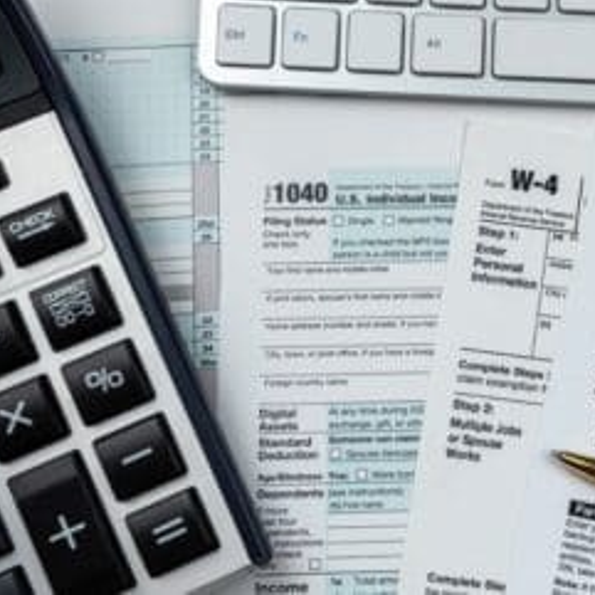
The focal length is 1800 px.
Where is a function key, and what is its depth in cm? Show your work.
Pixel: (75, 309)
Endpoints: (40, 319), (112, 297)
Span in the image = sqrt((112 - 40)**2 + (319 - 297)**2) = 75 px
True span ~ 1.9 cm
Depth = focal length * true span / span in the image = 1800 * 1.9 / 75 = 45.6 cm
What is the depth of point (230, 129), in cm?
50.4
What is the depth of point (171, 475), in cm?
46.6
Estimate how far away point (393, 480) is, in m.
0.500
